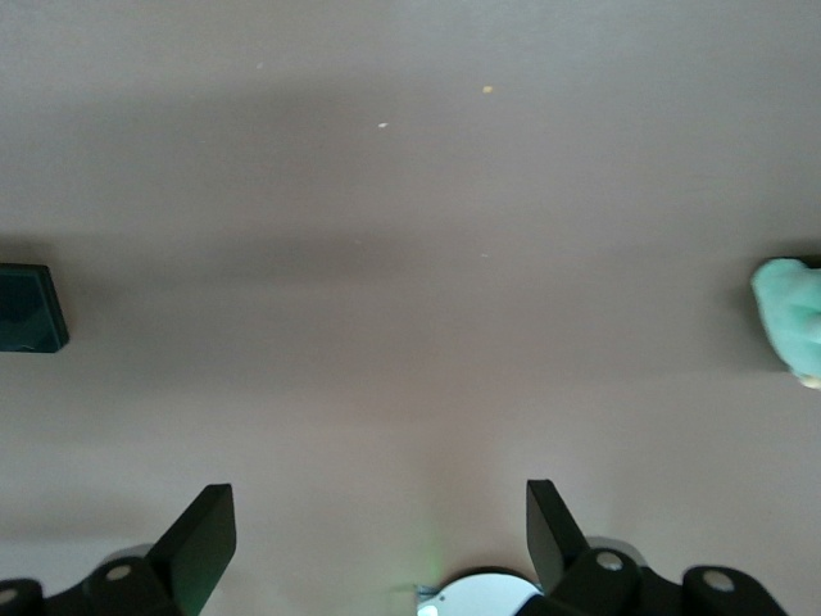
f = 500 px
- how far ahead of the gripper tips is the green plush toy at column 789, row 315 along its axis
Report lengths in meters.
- roughly 0.24 m
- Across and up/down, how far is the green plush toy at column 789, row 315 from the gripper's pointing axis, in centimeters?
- 32 cm right, 3 cm up
